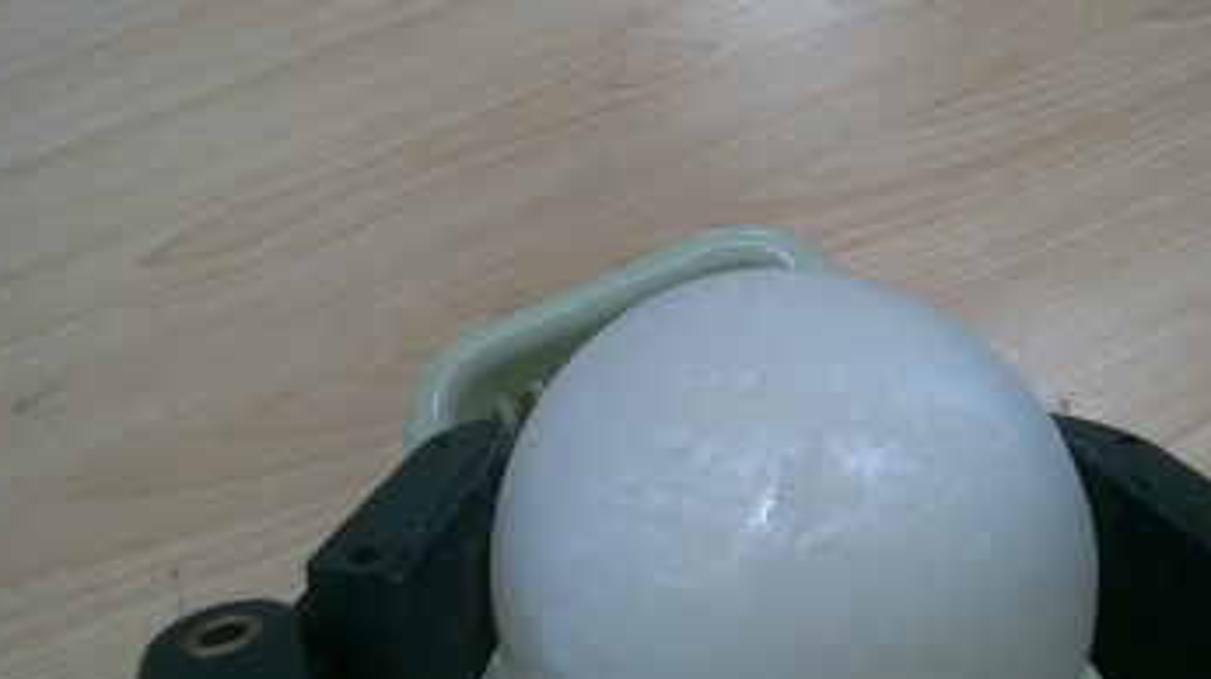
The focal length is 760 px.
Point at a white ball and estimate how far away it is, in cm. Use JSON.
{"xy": [796, 575], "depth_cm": 6.7}
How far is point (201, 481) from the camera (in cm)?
15.9
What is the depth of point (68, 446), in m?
0.163
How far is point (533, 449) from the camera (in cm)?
8.0
